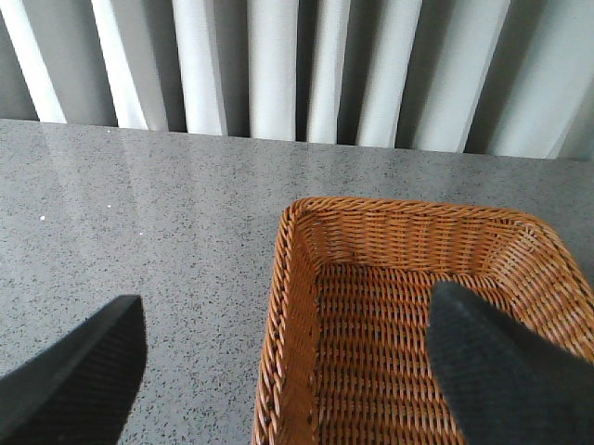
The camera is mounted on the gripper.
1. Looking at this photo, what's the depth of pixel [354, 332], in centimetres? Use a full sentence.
Pixel [354, 332] appears at a camera distance of 38.3 cm.
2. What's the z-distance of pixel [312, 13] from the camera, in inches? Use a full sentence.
In camera coordinates, pixel [312, 13] has a depth of 21.4 in.
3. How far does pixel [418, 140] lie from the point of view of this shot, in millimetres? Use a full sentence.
The distance between the lens and pixel [418, 140] is 626 mm.
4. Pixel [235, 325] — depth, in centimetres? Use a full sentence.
In this image, the depth of pixel [235, 325] is roughly 39.6 cm.
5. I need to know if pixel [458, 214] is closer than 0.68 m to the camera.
Yep
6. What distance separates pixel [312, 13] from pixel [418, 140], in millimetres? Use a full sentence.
distance from pixel [312, 13] to pixel [418, 140] is roughly 219 mm
